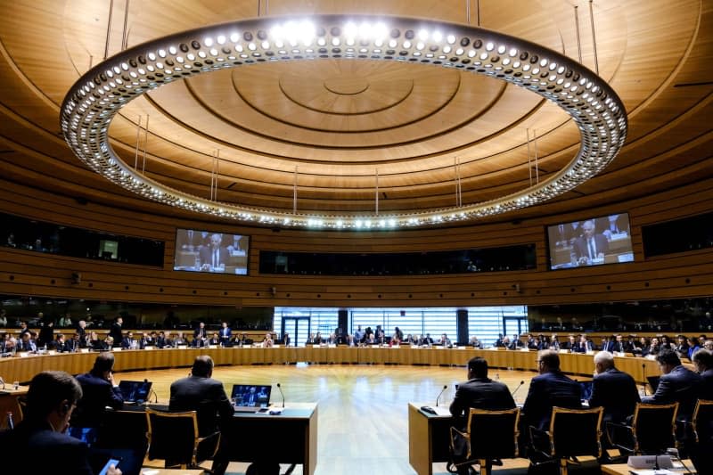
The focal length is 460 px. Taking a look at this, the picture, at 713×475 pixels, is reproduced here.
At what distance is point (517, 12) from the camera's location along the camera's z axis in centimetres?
616

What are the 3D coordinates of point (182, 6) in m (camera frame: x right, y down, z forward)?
(-2.31, -3.05, 6.07)

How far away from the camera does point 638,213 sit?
14109mm

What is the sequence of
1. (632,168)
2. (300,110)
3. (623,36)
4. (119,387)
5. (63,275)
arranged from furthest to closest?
(63,275) → (632,168) → (300,110) → (623,36) → (119,387)

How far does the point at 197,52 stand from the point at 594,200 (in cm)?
1344

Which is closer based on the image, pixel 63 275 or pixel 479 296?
pixel 63 275

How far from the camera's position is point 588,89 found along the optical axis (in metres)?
5.47

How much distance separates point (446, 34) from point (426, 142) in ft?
21.1

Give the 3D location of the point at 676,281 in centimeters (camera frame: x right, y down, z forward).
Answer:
(911, 124, 1307)

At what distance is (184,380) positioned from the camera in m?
4.44

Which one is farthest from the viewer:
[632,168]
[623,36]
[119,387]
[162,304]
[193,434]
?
[162,304]

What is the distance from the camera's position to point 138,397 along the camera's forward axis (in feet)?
17.8

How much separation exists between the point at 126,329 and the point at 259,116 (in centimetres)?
1048

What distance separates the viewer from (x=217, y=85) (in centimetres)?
810

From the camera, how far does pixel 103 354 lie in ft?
14.9

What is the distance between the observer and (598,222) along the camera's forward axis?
15172mm

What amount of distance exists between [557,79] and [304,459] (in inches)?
195

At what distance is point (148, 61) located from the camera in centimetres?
491

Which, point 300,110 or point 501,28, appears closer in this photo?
point 501,28

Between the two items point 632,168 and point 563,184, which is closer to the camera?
point 563,184

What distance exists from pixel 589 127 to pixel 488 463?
4856 millimetres

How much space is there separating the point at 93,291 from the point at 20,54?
971cm

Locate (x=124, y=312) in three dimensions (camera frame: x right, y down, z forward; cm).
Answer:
(-806, 260, 1592)
